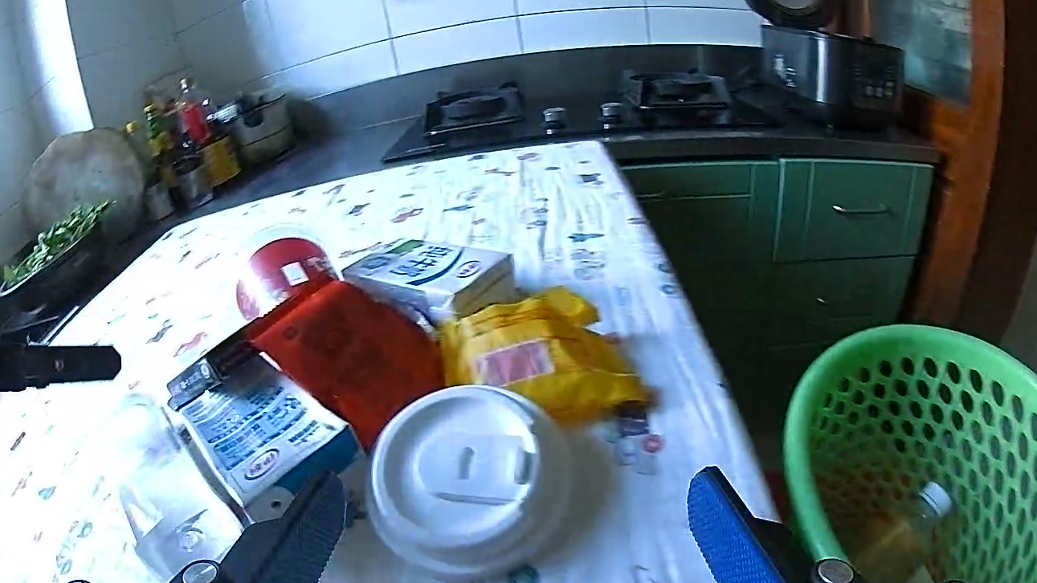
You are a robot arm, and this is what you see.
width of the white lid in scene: 9 centimetres
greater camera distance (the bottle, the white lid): the bottle
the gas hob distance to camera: 94 centimetres
